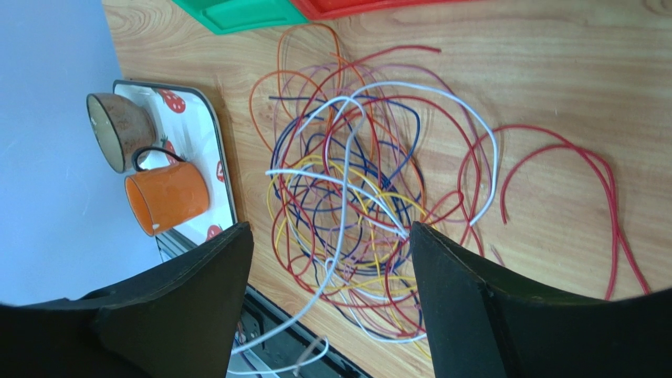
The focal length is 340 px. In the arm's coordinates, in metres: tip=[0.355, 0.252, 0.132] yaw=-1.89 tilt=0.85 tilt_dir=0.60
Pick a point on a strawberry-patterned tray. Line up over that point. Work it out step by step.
Strawberry-patterned tray: pixel (178, 106)
Going straight down, the gripper lands at: (446, 162)
Offset right in the picture ≈ -0.387 m
Offset up in the picture ≈ -0.004 m
Picture right, in the arm's axes = (cos(yaw), sin(yaw)) = (cos(-1.89), sin(-1.89)) = (-0.314, -0.949)
Picture up, in the arm's axes = (-sin(yaw), cos(yaw)) = (0.949, -0.314)
Move = offset right * picture right + offset up * picture up = -0.387 * (-0.314, -0.949) + (-0.004) * (0.949, -0.314) = (0.118, 0.369) m
Goal = tip + move = (0.355, 0.252) + (0.118, 0.369) = (0.473, 0.621) m
Length of the move = sqrt(0.118^2 + 0.369^2) = 0.387 m
Lined up to begin with (within 0.02 m)? 0.387 >= 0.02, so no
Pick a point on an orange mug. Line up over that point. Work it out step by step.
Orange mug: pixel (166, 189)
Going straight down, the gripper lands at: (446, 162)
Offset right in the picture ≈ -0.353 m
Offset up in the picture ≈ -0.103 m
Picture right, in the arm's axes = (cos(yaw), sin(yaw)) = (cos(-1.89), sin(-1.89)) = (-0.314, -0.949)
Picture up, in the arm's axes = (-sin(yaw), cos(yaw)) = (0.949, -0.314)
Move = offset right * picture right + offset up * picture up = -0.353 * (-0.314, -0.949) + (-0.103) * (0.949, -0.314) = (0.013, 0.367) m
Goal = tip + move = (0.355, 0.252) + (0.013, 0.367) = (0.368, 0.619) m
Length of the move = sqrt(0.013^2 + 0.367^2) = 0.367 m
Lined up to begin with (within 0.02 m)? 0.367 >= 0.02, so no
